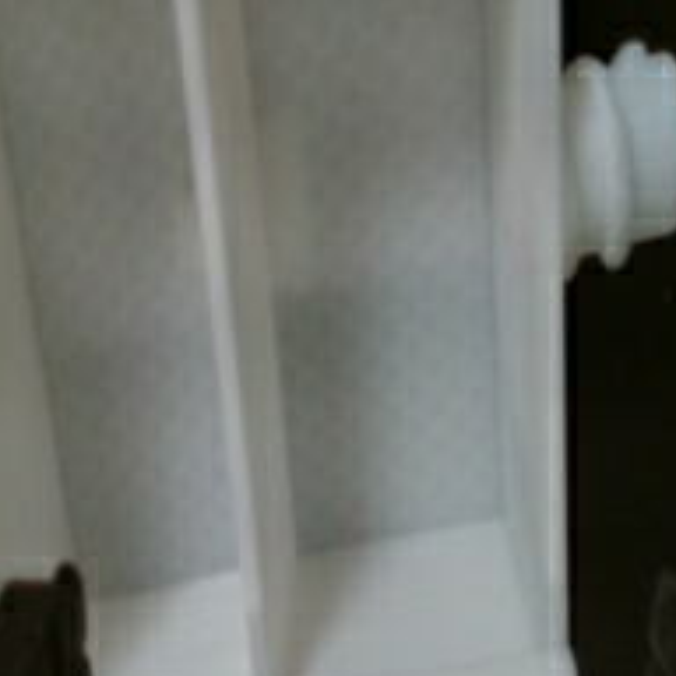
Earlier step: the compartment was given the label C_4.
Query: How far is the spot at <635, 149> from the thin inner divider at <241, 290>?
Result: 7.8 cm
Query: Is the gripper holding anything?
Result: Nothing can be seen in its grip
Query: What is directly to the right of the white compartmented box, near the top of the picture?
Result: A white, rounded, ridged object
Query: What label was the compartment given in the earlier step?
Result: C_4
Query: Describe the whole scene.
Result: A white box or drawer-like unit with open compartments fills most of the view, with a patterned grey surface at the back of the compartments. A white ridged object sticks out against a black background on the right, and a dark shape shows in the lower left corner. The image is rather blurry.
Query: What distance separates the spot at <635, 149> from the camera?
Result: 10.4 cm
Query: How far is pixel <124, 265> from where the picture was taken?
Result: 15.1 cm
Query: Which one's further back, the spot at <353, 255> or the thin inner divider at <241, 290>?
Result: the spot at <353, 255>
